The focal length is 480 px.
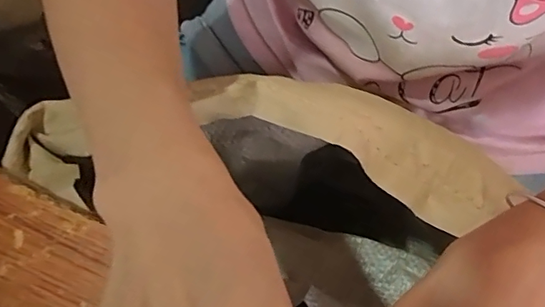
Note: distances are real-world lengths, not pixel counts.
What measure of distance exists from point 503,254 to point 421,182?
88mm

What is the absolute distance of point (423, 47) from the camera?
0.897ft

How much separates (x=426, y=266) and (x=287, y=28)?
20.9 cm

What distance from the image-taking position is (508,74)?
295 millimetres

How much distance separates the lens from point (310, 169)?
0.375m

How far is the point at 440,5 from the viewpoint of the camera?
23.6cm

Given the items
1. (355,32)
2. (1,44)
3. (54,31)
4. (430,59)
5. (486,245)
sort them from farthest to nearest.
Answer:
(1,44), (355,32), (430,59), (54,31), (486,245)

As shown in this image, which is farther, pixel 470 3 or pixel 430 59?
pixel 430 59

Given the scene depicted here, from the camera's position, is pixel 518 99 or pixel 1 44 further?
pixel 1 44

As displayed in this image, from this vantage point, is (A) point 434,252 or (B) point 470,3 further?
(A) point 434,252

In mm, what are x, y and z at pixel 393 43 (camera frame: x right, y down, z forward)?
(73, -65, 284)

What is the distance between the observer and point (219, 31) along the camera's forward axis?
436 mm

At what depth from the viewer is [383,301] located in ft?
1.092

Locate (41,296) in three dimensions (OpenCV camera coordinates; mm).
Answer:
(-109, 71, 255)

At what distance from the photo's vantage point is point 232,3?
0.440 m

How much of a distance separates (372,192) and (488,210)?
138 millimetres

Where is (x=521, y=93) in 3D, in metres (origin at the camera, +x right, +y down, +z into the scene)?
(0.169, -0.042, 0.305)

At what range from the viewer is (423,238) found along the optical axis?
375 millimetres

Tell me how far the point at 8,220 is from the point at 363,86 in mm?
224

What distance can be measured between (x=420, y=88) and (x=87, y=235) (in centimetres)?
22.2

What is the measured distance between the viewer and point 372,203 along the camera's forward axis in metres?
0.380

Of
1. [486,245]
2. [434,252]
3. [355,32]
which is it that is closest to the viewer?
[486,245]

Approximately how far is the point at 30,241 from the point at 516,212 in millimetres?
239
